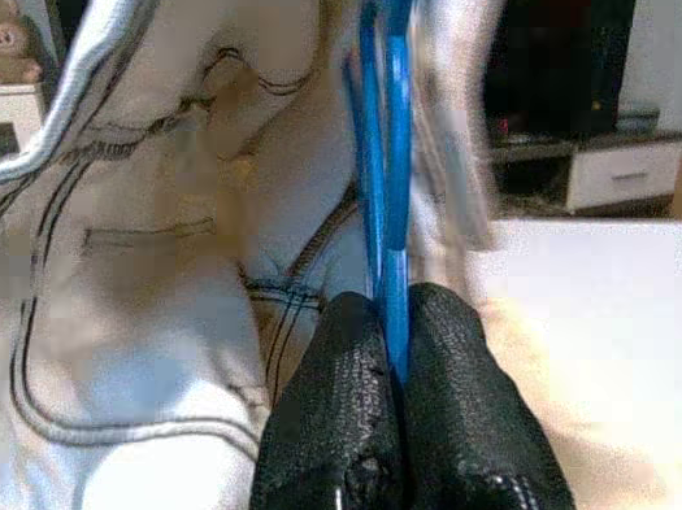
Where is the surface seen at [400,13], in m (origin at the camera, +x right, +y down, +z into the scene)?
(0.010, -0.040, 0.086)

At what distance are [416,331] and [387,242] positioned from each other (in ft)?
0.053

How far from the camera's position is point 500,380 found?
6.9 centimetres

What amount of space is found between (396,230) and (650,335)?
0.435m

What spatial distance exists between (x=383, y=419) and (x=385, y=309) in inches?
0.86

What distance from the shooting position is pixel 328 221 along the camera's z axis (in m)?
0.144

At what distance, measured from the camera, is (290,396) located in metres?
0.070

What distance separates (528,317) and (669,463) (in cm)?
18.1

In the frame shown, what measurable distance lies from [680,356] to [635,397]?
0.079 m

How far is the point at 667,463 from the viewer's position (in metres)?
0.300

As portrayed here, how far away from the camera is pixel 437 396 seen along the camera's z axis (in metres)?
0.066

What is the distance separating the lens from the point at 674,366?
1.289 ft

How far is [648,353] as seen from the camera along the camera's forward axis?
41.1 cm

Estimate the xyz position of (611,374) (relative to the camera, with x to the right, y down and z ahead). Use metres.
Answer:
(0.199, 0.088, 0.386)

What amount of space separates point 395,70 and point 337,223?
60 millimetres

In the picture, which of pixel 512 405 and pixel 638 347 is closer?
pixel 512 405

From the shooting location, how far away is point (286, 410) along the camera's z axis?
6.9 cm

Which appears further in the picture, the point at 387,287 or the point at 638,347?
the point at 638,347

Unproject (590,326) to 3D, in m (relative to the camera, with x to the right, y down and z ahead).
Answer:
(0.214, 0.062, 0.450)

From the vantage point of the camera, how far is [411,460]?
64 millimetres
